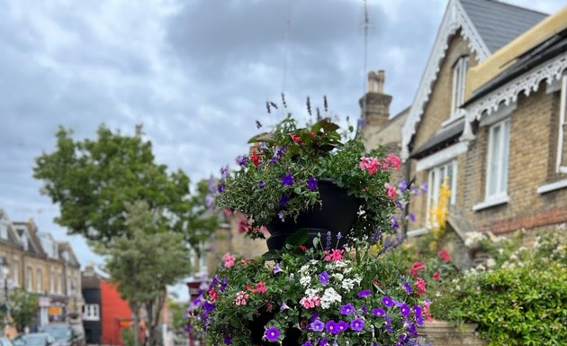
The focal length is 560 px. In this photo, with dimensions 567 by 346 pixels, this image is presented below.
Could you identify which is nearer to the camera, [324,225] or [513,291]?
[324,225]

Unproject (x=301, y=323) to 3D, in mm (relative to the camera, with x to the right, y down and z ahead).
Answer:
(92, 791, 2930)

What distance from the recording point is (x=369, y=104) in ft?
69.2

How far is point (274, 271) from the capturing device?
3.04 m

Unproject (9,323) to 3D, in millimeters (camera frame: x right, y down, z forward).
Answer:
(-14249, 7838, 29047)

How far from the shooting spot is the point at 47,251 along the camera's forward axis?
4516cm

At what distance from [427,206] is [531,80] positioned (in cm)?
522

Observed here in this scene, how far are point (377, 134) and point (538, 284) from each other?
14621 millimetres

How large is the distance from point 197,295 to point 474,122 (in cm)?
639

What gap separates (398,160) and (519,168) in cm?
665

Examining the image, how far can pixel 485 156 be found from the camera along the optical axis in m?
11.1

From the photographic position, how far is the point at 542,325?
520 cm

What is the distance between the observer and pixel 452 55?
1350 centimetres

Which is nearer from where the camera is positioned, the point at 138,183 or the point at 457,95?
the point at 457,95

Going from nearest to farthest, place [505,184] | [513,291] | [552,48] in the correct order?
[513,291] < [552,48] < [505,184]

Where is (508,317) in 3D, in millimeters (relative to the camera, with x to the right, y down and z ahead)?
(2153, 1385, 5355)

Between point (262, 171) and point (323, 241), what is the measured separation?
54 centimetres

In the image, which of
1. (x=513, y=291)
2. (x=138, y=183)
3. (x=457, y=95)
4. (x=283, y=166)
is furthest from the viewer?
(x=138, y=183)

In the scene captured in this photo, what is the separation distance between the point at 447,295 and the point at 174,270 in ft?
57.2

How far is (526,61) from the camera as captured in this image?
30.8 ft

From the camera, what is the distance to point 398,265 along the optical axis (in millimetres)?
3764

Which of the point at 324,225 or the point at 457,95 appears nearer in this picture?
the point at 324,225

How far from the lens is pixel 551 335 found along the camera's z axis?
5156 millimetres
